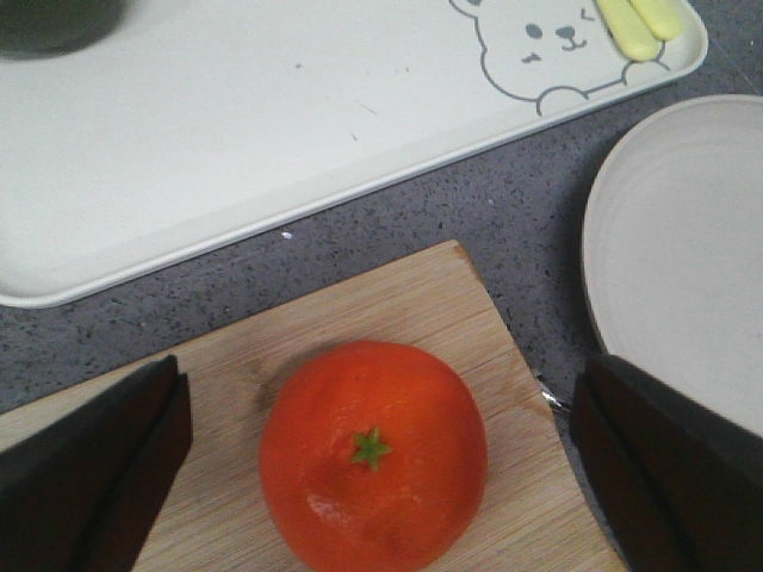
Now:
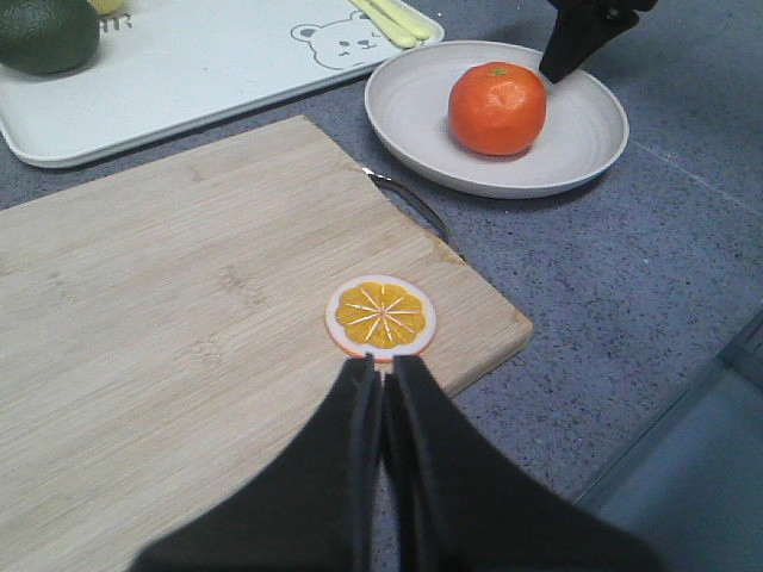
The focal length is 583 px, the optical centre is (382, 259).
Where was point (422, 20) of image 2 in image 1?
[673, 3]
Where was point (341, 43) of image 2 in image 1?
[529, 30]
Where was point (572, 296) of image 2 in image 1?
out of view
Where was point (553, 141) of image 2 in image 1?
out of view
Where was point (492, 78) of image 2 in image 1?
out of view
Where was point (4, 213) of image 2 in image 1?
out of view
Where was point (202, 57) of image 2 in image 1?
[296, 35]
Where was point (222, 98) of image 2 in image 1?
[323, 151]
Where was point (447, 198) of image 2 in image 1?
hidden
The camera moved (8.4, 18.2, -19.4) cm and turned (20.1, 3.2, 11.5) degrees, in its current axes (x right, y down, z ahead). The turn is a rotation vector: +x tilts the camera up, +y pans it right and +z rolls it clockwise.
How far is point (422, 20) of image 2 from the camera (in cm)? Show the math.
Match in image 1: (673, 3)
Lens distortion: small
With the camera's turn undone = (673, 3) rotated by (-20.1, -3.2, -11.5) degrees = (578, 182)
Parallax in y = 182 - 20 = 162 px
Pixels from centre = 182 - 259 = -77 px
Depth = (focal length × move down - pixels from centre × move ahead) / parallax = (583 × 18.2 - (-77) × (-19.4)) / 162 = (10610.6 - 1493.8) / 162 = 9116.8 / 162 = 56.3 cm
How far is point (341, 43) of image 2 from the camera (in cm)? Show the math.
Match in image 1: (529, 30)
Lens distortion: small
With the camera's turn undone = (529, 30) rotated by (-20.1, -3.2, -11.5) degrees = (460, 226)
Parallax in y = 226 - 43 = 183 px
Pixels from centre = 226 - 259 = -33 px
Depth = (focal length × move down - pixels from centre × move ahead) / parallax = (583 × 18.2 - (-33) × (-19.4)) / 183 = (10610.6 - 640.2) / 183 = 9970.4 / 183 = 54.5 cm
